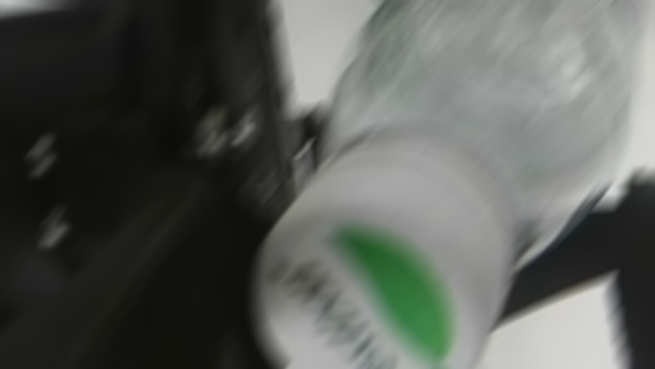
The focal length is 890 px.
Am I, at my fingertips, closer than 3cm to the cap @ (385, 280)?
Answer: Yes
